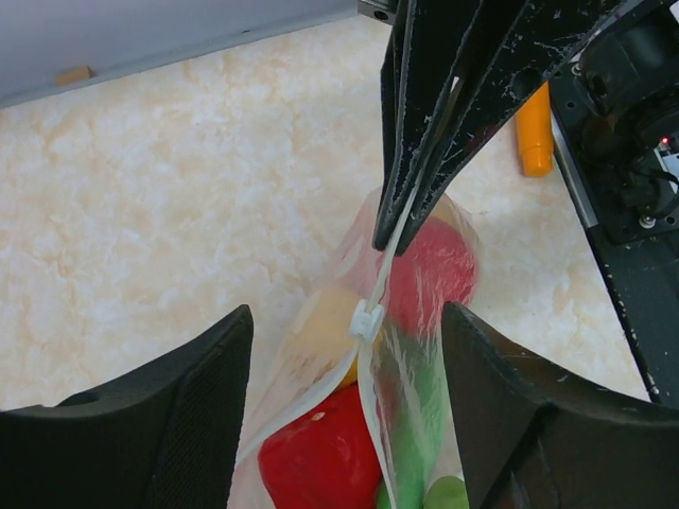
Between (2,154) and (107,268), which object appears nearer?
(107,268)

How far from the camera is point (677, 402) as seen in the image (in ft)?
1.20

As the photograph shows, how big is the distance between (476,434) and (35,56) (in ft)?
2.39

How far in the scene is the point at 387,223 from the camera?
169mm

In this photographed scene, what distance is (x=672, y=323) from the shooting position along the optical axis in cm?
38.4

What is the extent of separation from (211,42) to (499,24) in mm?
531

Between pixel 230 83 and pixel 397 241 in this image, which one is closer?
pixel 397 241

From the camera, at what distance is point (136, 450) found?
67 millimetres

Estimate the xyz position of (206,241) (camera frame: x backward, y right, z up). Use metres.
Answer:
(-0.480, -0.138, 0.014)

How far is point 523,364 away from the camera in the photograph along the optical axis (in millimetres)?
93

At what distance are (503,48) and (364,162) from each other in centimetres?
36.3

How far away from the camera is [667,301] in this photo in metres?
0.39

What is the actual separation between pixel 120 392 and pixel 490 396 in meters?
0.07

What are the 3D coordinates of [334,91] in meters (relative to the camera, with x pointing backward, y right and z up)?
(-0.514, -0.005, 0.183)

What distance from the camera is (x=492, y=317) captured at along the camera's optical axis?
0.41 meters

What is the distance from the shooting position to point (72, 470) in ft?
0.18

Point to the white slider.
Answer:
(364,319)

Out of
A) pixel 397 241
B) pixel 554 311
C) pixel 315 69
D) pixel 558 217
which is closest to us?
pixel 397 241
